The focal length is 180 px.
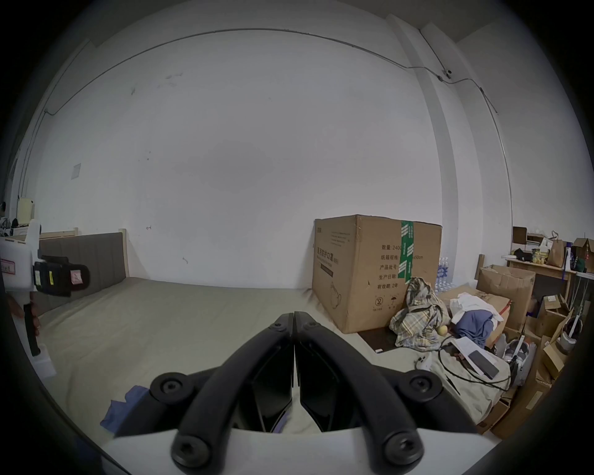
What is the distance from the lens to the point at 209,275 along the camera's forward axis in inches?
44.63

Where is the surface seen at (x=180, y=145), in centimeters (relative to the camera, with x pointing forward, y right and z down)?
(102.1, -88.4, -69.9)

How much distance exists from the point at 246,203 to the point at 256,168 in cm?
25.7

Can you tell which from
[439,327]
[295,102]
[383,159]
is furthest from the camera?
[383,159]

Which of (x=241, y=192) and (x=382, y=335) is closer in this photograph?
(x=382, y=335)

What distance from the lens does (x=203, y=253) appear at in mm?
1117

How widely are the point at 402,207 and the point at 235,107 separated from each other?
1626 mm

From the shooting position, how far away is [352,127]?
1.23m

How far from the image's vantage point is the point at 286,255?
4.008ft

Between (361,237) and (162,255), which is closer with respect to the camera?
(361,237)

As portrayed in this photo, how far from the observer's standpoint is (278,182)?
1173 mm

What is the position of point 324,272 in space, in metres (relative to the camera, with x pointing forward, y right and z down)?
(0.986, 0.155, 0.198)

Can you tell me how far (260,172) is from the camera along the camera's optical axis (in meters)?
1.15

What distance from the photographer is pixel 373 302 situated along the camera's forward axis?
2.197 feet

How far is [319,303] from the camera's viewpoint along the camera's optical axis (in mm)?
976

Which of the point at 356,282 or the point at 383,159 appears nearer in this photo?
the point at 356,282

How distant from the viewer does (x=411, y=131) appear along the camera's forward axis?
1.33 metres

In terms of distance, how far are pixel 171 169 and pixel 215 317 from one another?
108.9 cm

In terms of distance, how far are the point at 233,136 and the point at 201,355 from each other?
131.3cm

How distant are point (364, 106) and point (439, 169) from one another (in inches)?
41.93

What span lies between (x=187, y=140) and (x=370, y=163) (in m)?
1.46

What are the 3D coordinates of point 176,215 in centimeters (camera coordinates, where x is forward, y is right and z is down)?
(106.3, -86.5, -16.0)

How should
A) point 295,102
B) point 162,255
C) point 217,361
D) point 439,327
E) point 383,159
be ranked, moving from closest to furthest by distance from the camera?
point 217,361 → point 439,327 → point 162,255 → point 295,102 → point 383,159
